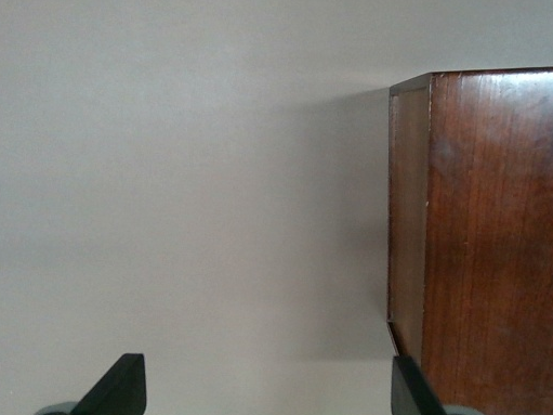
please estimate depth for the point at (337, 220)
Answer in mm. 601 mm
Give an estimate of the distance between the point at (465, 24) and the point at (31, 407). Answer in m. 0.898 m
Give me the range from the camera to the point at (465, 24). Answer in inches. 20.9 in
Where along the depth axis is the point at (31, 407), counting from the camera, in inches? 28.3 in
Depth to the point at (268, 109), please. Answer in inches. 22.8 in
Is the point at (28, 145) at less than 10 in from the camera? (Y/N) N
